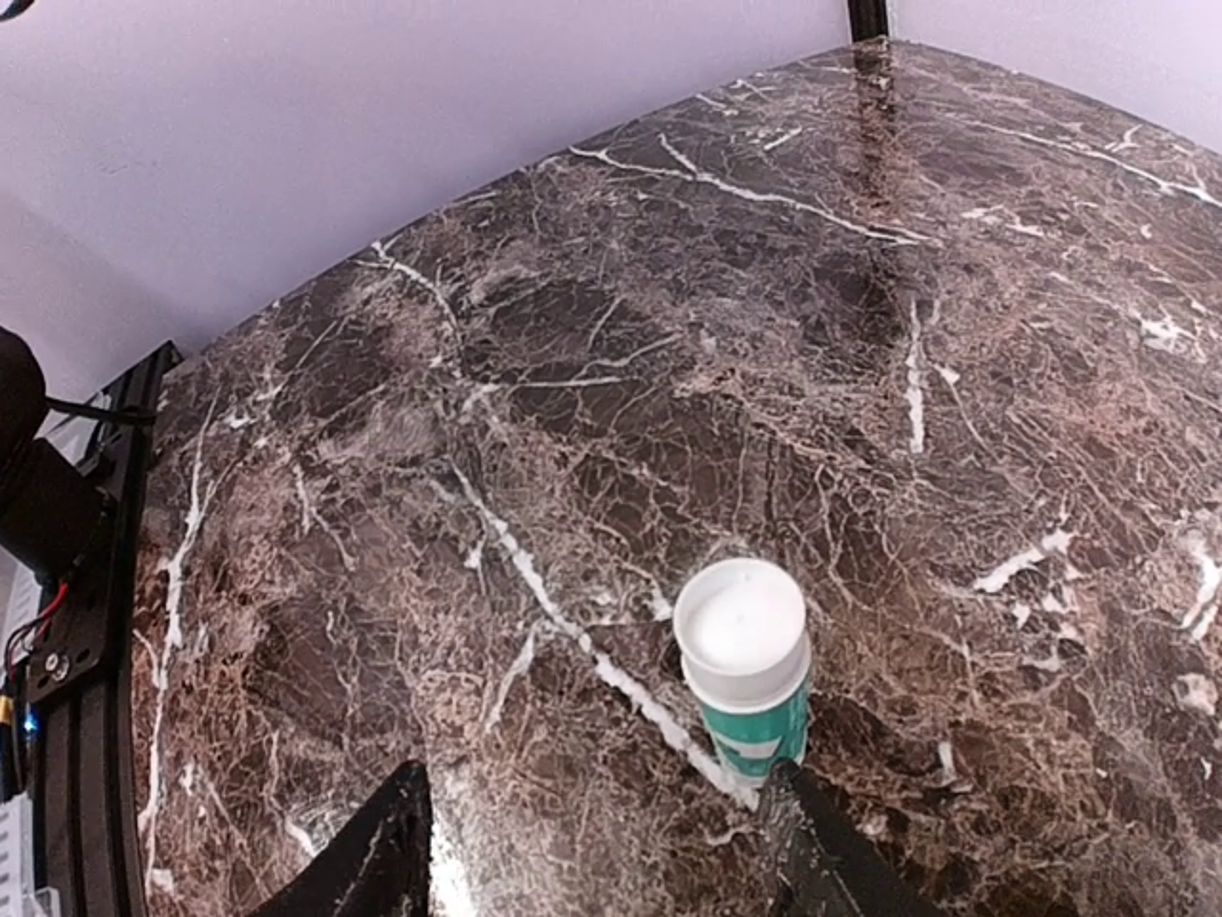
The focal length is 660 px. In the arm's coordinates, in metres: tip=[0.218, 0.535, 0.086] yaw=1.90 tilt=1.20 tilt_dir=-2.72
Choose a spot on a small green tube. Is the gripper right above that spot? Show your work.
Small green tube: pixel (749, 673)
Where the gripper would land: (666, 851)
Gap right in the picture ≈ 0.026 m
Gap up in the picture ≈ 0.017 m
Picture right, in the arm's axes = (cos(yaw), sin(yaw)) = (cos(1.90), sin(1.90)) = (-0.323, 0.946)
Picture up, in the arm's axes = (-sin(yaw), cos(yaw)) = (-0.946, -0.323)
Move = gap right × picture right + gap up × picture up = 0.026 × (-0.323, 0.946) + 0.017 × (-0.946, -0.323) = (-0.024, 0.019) m
Goal = tip + move = (0.218, 0.535) + (-0.024, 0.019) = (0.194, 0.554) m
Distance to move = √((-0.024)² + 0.019²) = 0.031 m
Lined up (within 0.02 m)? 0.031 ≥ 0.02, so no
